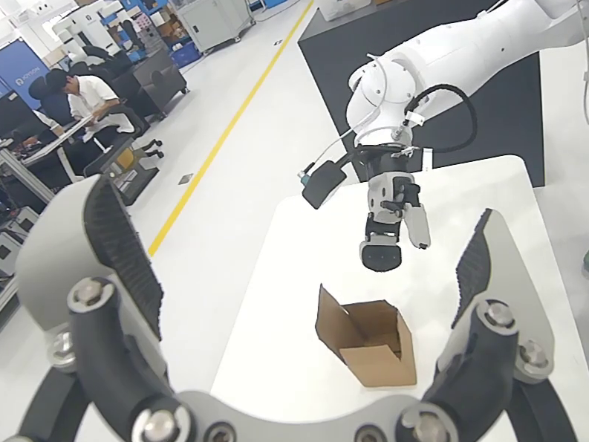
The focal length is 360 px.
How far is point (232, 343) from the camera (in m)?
0.718
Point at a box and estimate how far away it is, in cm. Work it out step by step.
Position in the image: (384, 334)
Edges: (357, 379), (376, 301)
Apparent size = √((376 - 357)² + (379 - 301)²) = 80 px
Physical size ≈ 11.6 cm
Distance from the camera = focal length × physical size / apparent size = 360 × 11.6 / 80 = 52.2 cm
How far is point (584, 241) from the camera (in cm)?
121.8
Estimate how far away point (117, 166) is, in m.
3.112
